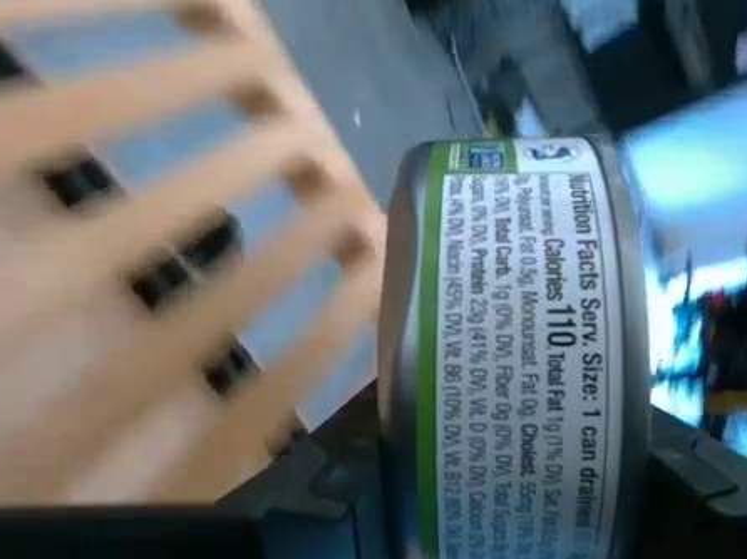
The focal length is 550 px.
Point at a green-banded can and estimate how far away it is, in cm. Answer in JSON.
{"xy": [510, 360], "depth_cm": 6.5}
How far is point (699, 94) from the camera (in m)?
2.518
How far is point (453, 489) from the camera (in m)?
0.068
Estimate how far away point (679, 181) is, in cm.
411.4
